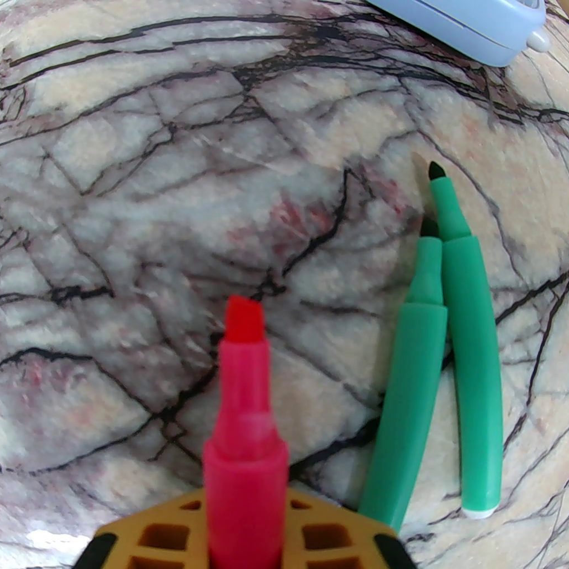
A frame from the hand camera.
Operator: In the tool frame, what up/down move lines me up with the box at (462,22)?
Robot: 5.1 inches up.
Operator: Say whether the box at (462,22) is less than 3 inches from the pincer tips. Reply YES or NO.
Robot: NO.
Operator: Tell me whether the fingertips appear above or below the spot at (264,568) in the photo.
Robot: Above.
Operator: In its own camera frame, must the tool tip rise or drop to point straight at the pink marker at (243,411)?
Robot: Up.
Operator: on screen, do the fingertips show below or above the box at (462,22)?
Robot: Below.
